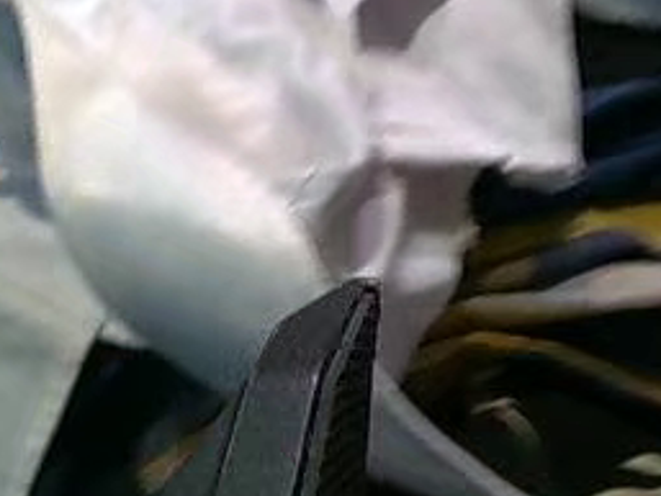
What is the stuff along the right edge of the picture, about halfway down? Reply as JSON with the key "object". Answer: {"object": "folds of dark blue, mustard and pale fabric"}
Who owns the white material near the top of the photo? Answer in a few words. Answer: Can't tell from the photo.
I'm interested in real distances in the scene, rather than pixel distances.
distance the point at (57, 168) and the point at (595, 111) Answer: 11.8 cm
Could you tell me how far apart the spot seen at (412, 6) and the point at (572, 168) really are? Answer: 5.0 cm
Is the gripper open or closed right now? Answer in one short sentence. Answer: The gripper looks closed, with its jaws together at the tip.
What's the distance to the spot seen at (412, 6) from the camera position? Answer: 22.0 cm
